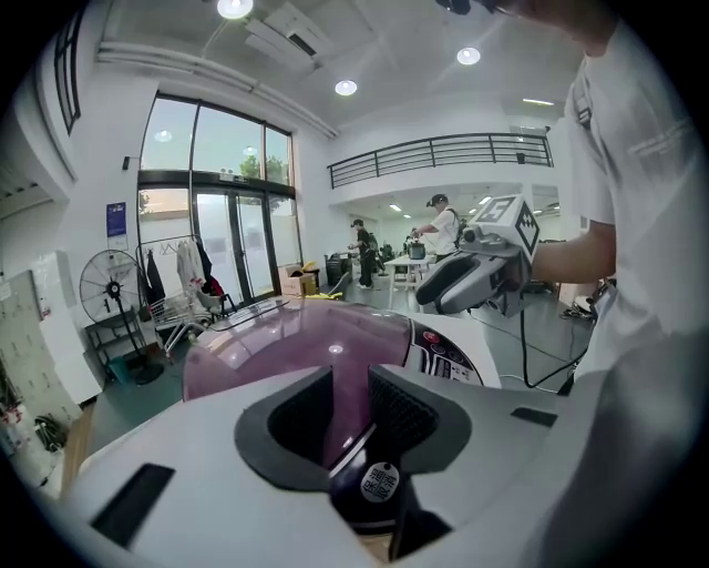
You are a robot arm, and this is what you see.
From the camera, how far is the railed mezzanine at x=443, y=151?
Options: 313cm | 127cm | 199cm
313cm
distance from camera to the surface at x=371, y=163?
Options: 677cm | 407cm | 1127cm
407cm
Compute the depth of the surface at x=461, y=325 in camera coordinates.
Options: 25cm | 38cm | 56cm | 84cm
56cm
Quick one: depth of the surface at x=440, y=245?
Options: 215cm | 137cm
215cm
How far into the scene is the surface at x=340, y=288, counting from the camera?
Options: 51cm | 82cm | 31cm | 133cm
133cm
